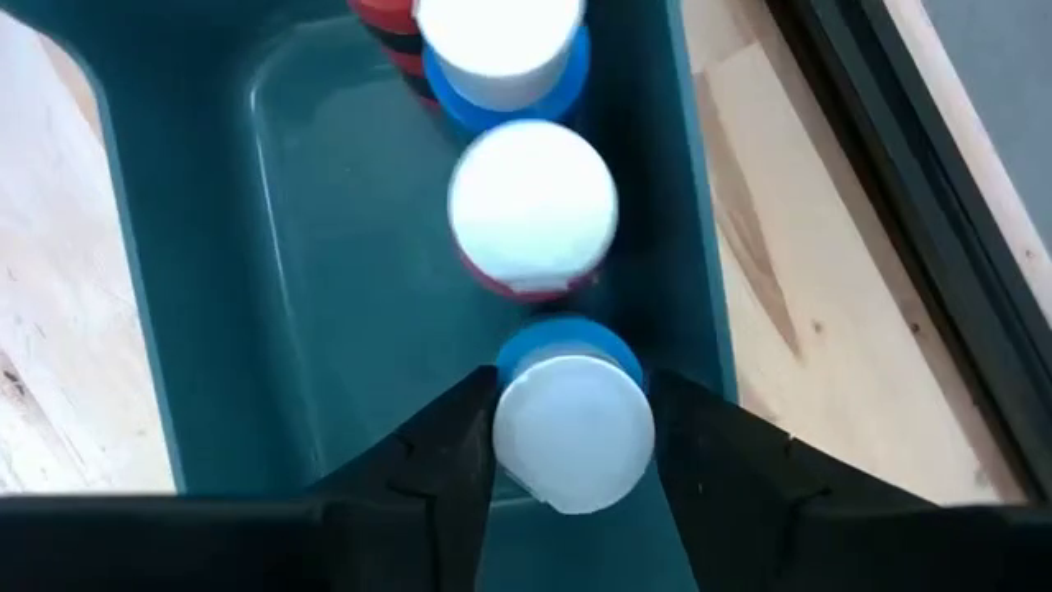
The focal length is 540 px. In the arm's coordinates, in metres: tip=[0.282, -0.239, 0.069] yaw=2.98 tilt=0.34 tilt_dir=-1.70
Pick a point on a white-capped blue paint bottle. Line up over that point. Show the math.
White-capped blue paint bottle: at (572, 418)
Spot straight below the gripper: (578, 389)
Offset right in the picture ≈ -0.003 m
Offset up in the picture ≈ 0.000 m
Picture right, in the arm's axes = (cos(yaw), sin(yaw)) = (cos(2.98), sin(2.98)) = (-0.987, 0.161)
Picture up, in the arm's axes = (-sin(yaw), cos(yaw)) = (-0.161, -0.987)
Move = offset right × picture right + offset up × picture up = -0.003 × (-0.987, 0.161) + 0.000 × (-0.161, -0.987) = (0.003, 0.000) m
Goal = tip + move = (0.282, -0.239) + (0.003, 0.000) = (0.285, -0.239) m
Distance to move = √(0.003² + 0.000²) = 0.003 m
Lined up before moving (within 0.02 m)? 0.003 < 0.02, so yes
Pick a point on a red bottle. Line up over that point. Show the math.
Red bottle: at (535, 208)
Spot straight below the gripper: (578, 389)
Offset right in the picture ≈ -0.009 m
Offset up in the picture ≈ 0.033 m
Picture right, in the arm's axes = (cos(yaw), sin(yaw)) = (cos(2.98), sin(2.98)) = (-0.987, 0.161)
Picture up, in the arm's axes = (-sin(yaw), cos(yaw)) = (-0.161, -0.987)
Move = offset right × picture right + offset up × picture up = -0.009 × (-0.987, 0.161) + 0.033 × (-0.161, -0.987) = (0.004, -0.034) m
Goal = tip + move = (0.282, -0.239) + (0.004, -0.034) = (0.286, -0.273) m
Distance to move = √(0.004² + (-0.034)²) = 0.034 m
Lined up before moving (within 0.02 m)? 0.034 ≥ 0.02, so no
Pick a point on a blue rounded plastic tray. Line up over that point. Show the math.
Blue rounded plastic tray: at (216, 247)
Spot straight below the gripper: (578, 389)
Offset right in the picture ≈ -0.110 m
Offset up in the picture ≈ 0.033 m
Picture right, in the arm's axes = (cos(yaw), sin(yaw)) = (cos(2.98), sin(2.98)) = (-0.987, 0.161)
Picture up, in the arm's axes = (-sin(yaw), cos(yaw)) = (-0.161, -0.987)
Move = offset right × picture right + offset up × picture up = -0.110 × (-0.987, 0.161) + 0.033 × (-0.161, -0.987) = (0.103, -0.050) m
Goal = tip + move = (0.282, -0.239) + (0.103, -0.050) = (0.385, -0.289) m
Distance to move = √(0.103² + (-0.050)²) = 0.114 m
Lined up before moving (within 0.02 m)? 0.114 ≥ 0.02, so no
